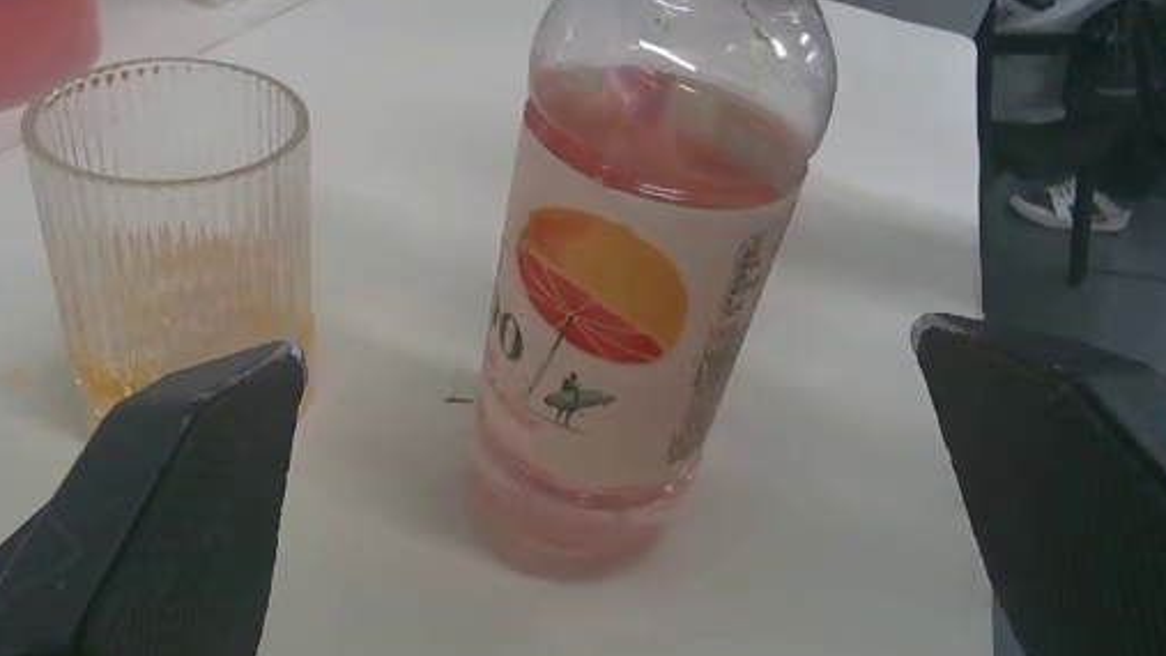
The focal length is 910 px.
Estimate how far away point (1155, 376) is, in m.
0.073
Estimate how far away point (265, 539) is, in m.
0.084
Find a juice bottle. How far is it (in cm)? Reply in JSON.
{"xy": [684, 63], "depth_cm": 17.9}
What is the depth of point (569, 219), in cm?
19.3
